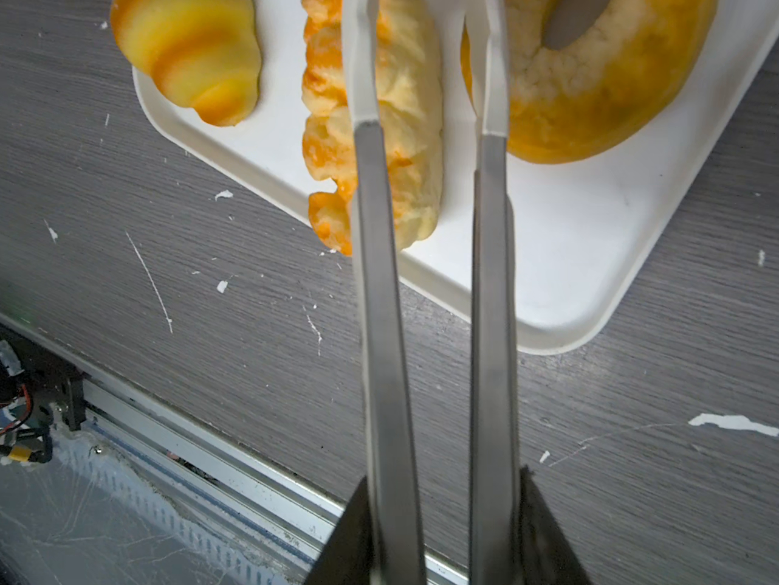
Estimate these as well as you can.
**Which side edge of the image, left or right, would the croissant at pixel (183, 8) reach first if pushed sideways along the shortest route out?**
left

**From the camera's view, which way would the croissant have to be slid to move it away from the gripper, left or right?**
left

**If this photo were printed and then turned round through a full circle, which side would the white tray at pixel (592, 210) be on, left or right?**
right

